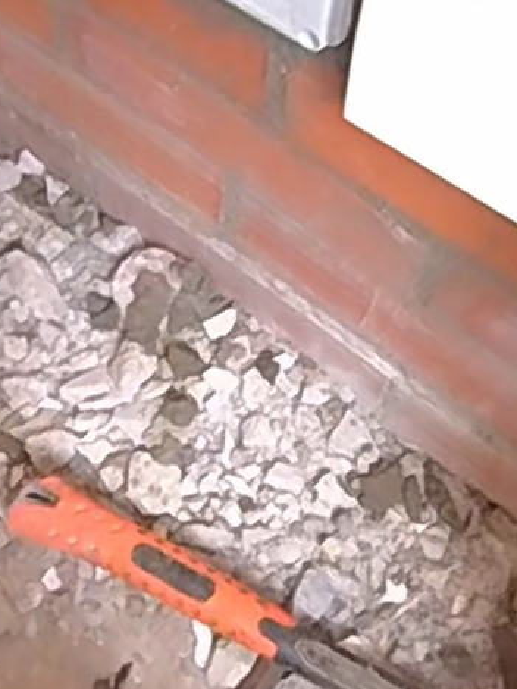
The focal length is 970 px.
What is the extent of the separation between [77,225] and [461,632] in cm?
35.6

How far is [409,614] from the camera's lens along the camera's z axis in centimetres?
55.5

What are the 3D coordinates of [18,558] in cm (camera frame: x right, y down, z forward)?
(-13.9, 12.5, 56.3)

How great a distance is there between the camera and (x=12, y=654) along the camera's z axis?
1.769ft

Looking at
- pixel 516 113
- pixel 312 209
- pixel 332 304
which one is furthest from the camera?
pixel 332 304

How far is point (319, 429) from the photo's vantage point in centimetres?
59.3

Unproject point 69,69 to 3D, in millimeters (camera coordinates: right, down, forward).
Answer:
(-106, -154, 541)

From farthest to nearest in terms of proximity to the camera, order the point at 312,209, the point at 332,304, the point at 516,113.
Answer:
the point at 332,304, the point at 312,209, the point at 516,113

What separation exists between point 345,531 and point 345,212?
0.202 meters

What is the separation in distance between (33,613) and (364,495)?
204mm

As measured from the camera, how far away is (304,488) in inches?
22.77

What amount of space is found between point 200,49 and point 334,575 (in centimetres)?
30.1

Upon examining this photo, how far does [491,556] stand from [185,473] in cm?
18.8

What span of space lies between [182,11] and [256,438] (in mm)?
266

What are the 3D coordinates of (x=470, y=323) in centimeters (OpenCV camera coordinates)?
(10.3, -1.0, 46.7)

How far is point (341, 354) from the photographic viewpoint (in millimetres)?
585

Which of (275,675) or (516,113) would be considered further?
(275,675)

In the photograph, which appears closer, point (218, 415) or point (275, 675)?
point (275, 675)

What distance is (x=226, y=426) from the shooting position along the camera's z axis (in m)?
0.594

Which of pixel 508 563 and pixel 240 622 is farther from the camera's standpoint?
pixel 508 563

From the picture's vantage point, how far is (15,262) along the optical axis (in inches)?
24.18

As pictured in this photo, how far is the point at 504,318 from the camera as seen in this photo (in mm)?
442

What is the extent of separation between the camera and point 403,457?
0.594m
